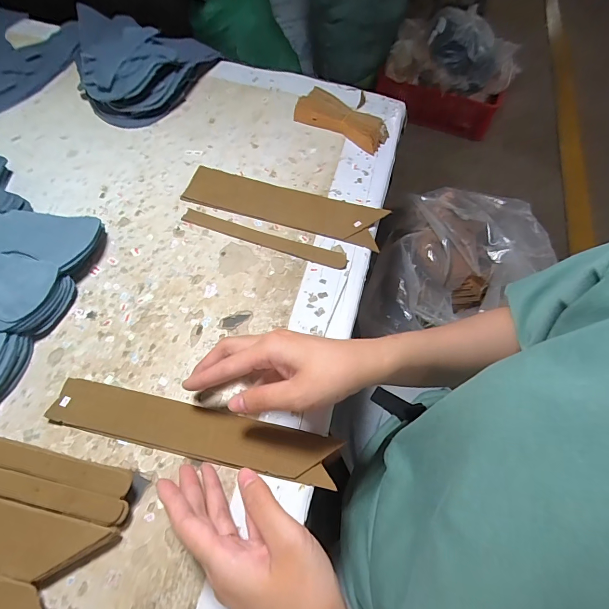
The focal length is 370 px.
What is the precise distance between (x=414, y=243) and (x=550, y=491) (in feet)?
1.826

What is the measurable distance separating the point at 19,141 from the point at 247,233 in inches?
13.01

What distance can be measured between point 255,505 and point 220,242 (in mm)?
275

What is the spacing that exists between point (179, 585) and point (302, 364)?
7.10 inches

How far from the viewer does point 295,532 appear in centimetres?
20.7

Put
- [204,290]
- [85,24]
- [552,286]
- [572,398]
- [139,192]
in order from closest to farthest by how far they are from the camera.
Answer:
[572,398] → [552,286] → [204,290] → [139,192] → [85,24]

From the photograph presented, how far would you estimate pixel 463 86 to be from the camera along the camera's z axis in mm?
1631

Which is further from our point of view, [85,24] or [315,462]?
[85,24]

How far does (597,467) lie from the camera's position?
0.155 m

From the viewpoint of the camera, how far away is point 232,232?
41.3cm

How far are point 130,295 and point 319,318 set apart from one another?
0.632ft

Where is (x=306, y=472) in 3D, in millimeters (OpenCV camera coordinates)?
(2, 136, 296)

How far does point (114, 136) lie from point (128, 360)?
32.4cm

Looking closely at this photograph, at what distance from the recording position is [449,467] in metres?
0.221

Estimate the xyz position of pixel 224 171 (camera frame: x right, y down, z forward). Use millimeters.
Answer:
(-101, -167, 458)

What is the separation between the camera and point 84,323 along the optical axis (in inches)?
13.95

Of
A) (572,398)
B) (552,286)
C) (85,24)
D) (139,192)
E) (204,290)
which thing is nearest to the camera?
(572,398)

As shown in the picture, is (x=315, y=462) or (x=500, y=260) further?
(x=500, y=260)

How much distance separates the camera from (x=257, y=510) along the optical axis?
0.215 metres

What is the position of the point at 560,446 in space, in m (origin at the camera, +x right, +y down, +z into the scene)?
(0.119, 0.066, 0.170)

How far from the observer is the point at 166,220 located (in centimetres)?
41.7

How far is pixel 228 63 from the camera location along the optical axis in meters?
0.567

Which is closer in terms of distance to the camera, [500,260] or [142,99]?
[142,99]
